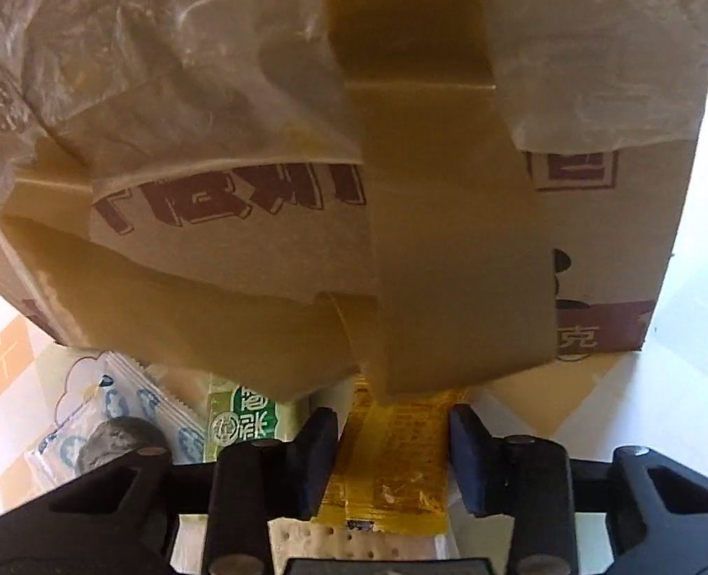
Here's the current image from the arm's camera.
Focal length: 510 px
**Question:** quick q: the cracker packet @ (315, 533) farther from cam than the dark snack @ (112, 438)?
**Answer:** No

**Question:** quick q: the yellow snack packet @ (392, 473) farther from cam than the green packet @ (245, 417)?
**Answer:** No

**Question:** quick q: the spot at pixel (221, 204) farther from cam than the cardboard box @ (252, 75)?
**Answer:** Yes

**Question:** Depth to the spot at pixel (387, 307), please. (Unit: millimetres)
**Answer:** Approx. 75 millimetres

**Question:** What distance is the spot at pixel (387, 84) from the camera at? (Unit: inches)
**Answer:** Approx. 4 inches

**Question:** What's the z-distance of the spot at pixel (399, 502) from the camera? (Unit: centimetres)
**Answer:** Approx. 12 centimetres

